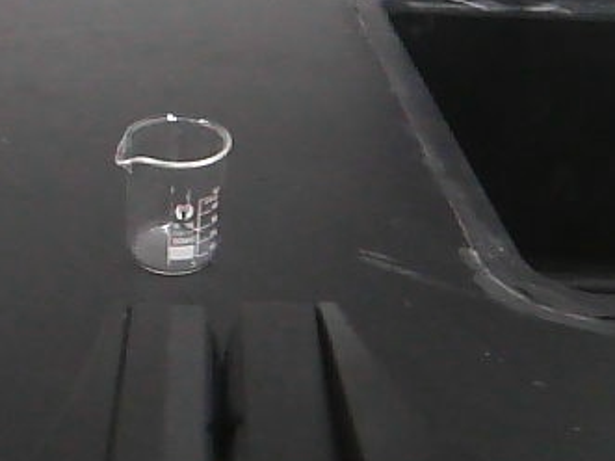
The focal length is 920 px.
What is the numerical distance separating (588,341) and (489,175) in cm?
46.2

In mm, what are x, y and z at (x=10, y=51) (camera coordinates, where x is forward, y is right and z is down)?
(613, -204, -122)

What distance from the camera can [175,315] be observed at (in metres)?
0.113

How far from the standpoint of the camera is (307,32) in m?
0.696

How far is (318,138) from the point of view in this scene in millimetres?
550

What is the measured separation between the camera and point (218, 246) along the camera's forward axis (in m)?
0.444

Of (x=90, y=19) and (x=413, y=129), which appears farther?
(x=90, y=19)

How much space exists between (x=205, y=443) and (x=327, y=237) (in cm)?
36.7

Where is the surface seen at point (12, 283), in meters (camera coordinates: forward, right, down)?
(0.401, -0.129, 0.024)

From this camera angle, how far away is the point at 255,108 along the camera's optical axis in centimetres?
57.5

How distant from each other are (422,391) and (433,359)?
0.068 ft

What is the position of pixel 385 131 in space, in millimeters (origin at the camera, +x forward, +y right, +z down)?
(566, 47, -60)

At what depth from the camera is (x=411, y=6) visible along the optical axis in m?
0.776

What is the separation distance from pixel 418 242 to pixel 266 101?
16.9cm

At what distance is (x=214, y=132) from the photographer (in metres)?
0.416

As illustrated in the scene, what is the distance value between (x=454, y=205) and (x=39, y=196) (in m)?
0.216

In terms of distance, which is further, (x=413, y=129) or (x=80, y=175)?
(x=413, y=129)

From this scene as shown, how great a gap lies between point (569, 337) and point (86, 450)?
1.145 ft

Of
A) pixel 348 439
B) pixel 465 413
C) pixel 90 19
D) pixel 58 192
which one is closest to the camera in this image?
pixel 348 439

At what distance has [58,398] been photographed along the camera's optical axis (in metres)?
0.348

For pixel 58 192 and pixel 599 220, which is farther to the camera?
pixel 599 220

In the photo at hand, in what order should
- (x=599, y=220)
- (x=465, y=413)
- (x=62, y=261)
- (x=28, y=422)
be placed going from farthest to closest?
(x=599, y=220)
(x=62, y=261)
(x=465, y=413)
(x=28, y=422)

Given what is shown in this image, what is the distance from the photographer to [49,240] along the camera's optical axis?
431 millimetres
